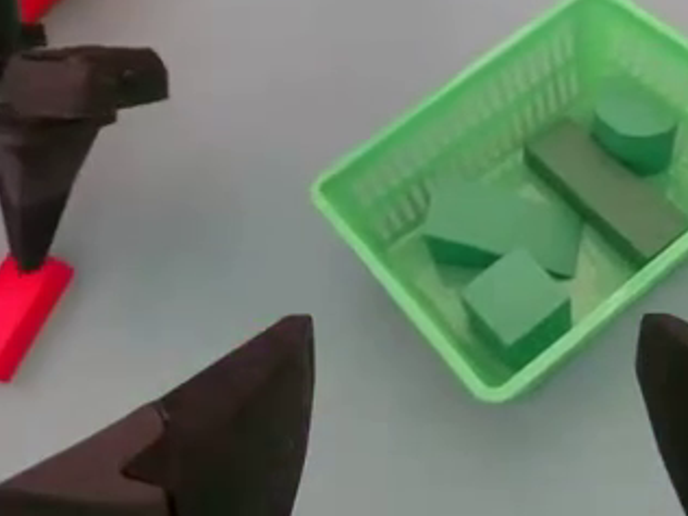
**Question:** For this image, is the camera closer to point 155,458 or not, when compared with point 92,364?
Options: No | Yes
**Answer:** Yes

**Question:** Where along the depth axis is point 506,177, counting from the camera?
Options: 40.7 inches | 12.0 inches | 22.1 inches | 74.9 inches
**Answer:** 12.0 inches

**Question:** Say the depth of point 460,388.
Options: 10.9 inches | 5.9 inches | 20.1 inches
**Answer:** 10.9 inches

